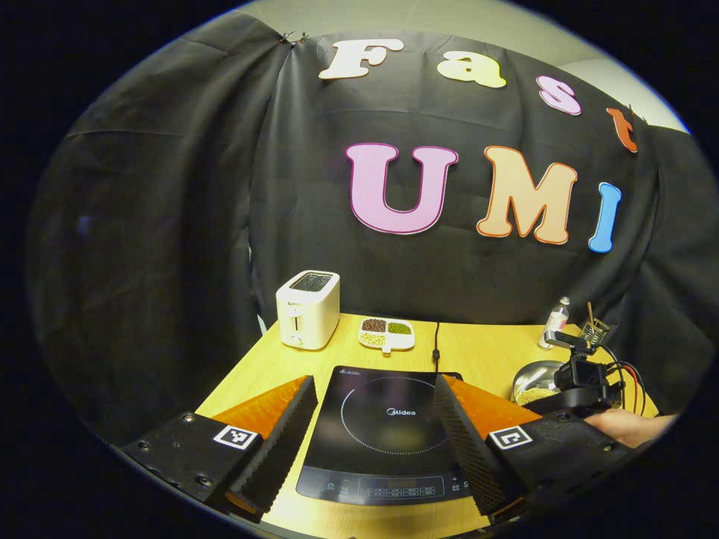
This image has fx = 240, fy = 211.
Tell me the distance from the camera to the pot located at (533, 382).
[a] 351 mm
[b] 582 mm
Answer: a
What depth does the camera see the table located at (488, 352) at?
[a] 1174 mm
[b] 244 mm
[c] 536 mm
Answer: c
how far away is the point at (326, 288) from the camera in this shot
[a] 214 mm
[b] 982 mm
[c] 355 mm
[d] 591 mm
Answer: d
Estimate the true distance between the pot located at (533, 382) and the white toaster located at (307, 309).
[a] 4574 mm
[b] 1098 mm
[c] 538 mm
[d] 2241 mm
Answer: c
depth of the cooktop located at (383, 442)
[a] 263 mm
[b] 407 mm
Answer: a
Estimate how far from the lens the point at (429, 336) is.
[a] 631 mm
[b] 1283 mm
[c] 2609 mm
Answer: a
What is the depth value of the white toaster located at (307, 309)?
[a] 105 mm
[b] 306 mm
[c] 523 mm
[d] 179 mm
Answer: c
